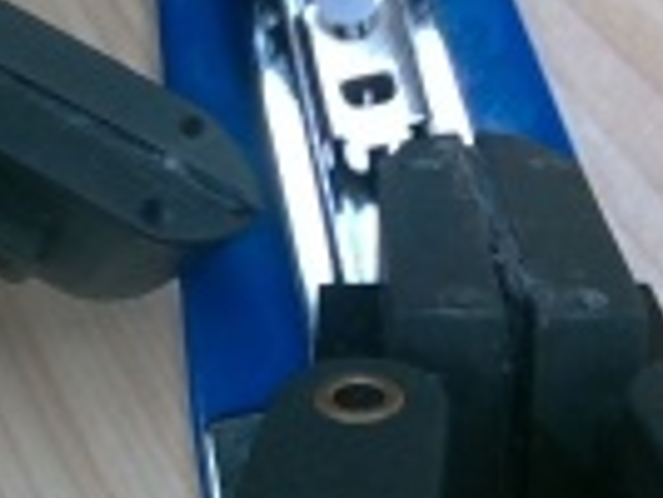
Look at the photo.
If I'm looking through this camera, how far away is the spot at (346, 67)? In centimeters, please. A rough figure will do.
12 cm
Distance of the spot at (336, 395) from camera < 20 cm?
Yes
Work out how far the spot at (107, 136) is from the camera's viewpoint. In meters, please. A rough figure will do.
0.12 m
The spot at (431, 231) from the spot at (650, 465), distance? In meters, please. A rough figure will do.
0.03 m
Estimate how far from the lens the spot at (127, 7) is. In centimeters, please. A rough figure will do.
17 cm
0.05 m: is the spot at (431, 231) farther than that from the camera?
Yes
